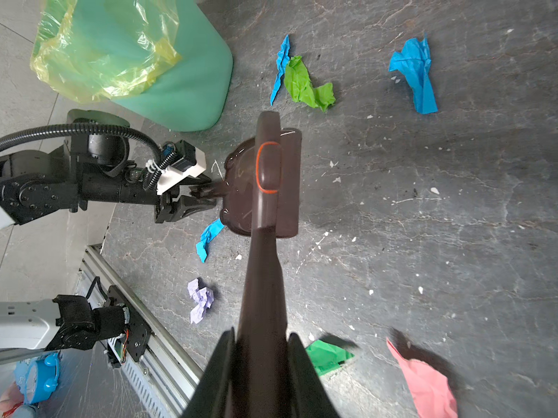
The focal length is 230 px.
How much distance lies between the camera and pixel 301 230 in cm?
34.9

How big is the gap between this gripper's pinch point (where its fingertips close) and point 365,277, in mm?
234

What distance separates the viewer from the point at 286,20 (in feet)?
1.45

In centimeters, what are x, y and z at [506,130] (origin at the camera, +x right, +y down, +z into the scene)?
(23.2, -7.5, 26.1)

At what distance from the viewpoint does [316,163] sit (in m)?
0.36

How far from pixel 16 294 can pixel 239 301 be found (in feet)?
2.25

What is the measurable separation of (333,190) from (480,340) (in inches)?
8.15

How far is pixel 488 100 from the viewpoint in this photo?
27.3 cm

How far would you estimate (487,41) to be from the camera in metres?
0.28

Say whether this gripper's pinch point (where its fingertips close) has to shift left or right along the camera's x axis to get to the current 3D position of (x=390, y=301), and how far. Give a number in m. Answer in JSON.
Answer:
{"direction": "right", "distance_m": 0.135}

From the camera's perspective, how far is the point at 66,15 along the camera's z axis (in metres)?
0.26

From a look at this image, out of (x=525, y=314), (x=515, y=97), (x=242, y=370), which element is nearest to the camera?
(x=242, y=370)

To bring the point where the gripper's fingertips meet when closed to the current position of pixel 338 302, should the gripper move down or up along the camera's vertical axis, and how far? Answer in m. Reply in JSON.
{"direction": "down", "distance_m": 0.062}

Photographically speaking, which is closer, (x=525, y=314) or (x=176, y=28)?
(x=525, y=314)

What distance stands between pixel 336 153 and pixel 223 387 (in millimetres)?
325

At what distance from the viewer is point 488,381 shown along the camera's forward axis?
0.763ft

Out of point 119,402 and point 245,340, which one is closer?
point 245,340

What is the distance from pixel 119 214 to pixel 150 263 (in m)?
0.22

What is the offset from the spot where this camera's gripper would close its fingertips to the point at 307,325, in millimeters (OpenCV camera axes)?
(46, 96, 226)

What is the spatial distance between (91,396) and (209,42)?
2.585 ft

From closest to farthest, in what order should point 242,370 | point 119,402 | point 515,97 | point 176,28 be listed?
point 242,370 < point 515,97 < point 176,28 < point 119,402

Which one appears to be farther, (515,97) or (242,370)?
(515,97)

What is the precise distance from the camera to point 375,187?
311 mm

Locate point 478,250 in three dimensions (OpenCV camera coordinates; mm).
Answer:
(199, 40, 253)

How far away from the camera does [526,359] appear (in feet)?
0.74

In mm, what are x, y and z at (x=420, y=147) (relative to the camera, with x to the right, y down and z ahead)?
(168, -69, 296)

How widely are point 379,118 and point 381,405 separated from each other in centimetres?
32.1
